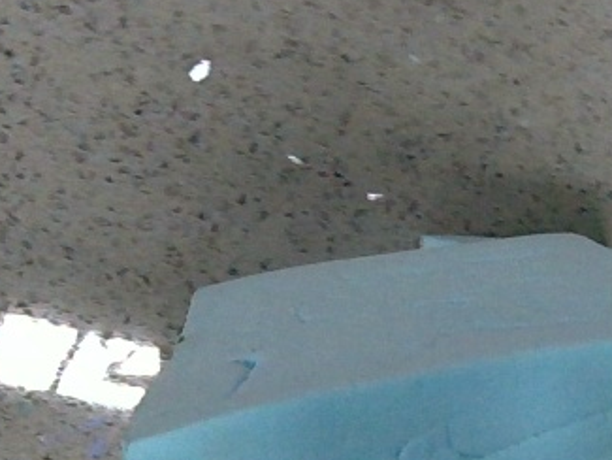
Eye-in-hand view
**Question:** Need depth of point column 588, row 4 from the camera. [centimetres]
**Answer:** I'd estimate 21.9 cm.

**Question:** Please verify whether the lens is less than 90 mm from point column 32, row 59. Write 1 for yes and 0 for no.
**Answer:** 0

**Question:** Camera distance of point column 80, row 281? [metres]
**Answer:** Maybe 0.205 m.

